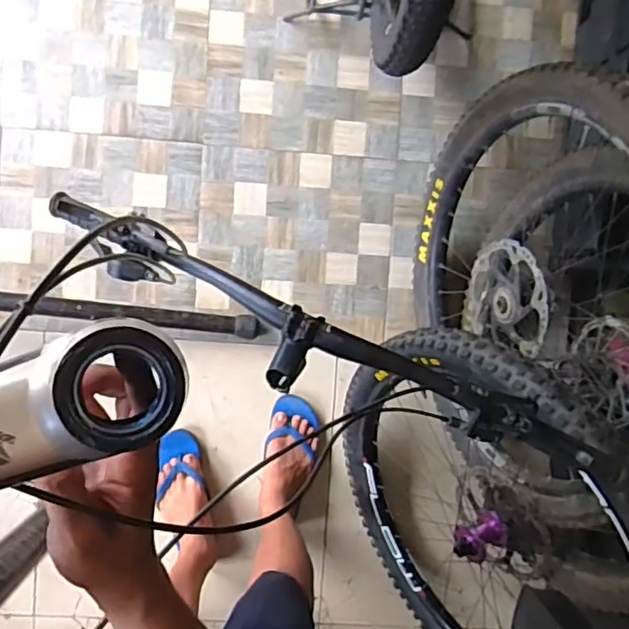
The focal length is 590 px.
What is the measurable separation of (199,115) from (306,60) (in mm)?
248

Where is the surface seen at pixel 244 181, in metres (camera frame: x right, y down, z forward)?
(-0.145, -0.275, 1.241)

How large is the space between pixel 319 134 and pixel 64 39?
21.12 inches

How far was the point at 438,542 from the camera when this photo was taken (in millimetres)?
1234

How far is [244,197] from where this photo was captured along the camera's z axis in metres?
1.240

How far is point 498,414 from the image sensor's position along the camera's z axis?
0.634m

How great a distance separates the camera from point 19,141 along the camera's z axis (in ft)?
3.945

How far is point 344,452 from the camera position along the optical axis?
1.219 metres

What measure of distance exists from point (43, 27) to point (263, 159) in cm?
49.8

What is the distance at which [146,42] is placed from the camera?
3.994 feet

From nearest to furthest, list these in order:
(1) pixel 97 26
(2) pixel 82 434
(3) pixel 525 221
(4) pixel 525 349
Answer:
(2) pixel 82 434, (4) pixel 525 349, (3) pixel 525 221, (1) pixel 97 26

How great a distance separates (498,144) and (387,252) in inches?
13.35

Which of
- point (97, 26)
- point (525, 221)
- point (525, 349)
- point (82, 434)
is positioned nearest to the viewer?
point (82, 434)

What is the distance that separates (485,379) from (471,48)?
80.2 cm

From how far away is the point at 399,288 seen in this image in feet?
4.176

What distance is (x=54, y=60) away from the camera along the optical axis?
47.50 inches

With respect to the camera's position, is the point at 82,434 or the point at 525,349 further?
the point at 525,349

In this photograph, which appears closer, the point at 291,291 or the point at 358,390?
the point at 358,390

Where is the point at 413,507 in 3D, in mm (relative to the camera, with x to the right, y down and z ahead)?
(215, 420, 1272)

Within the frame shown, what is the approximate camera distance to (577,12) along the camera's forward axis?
1.271 metres

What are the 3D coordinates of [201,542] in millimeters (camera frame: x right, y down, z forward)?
(-218, 443, 1134)

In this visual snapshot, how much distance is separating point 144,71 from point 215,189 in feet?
0.885

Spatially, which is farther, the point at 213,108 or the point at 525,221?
the point at 213,108
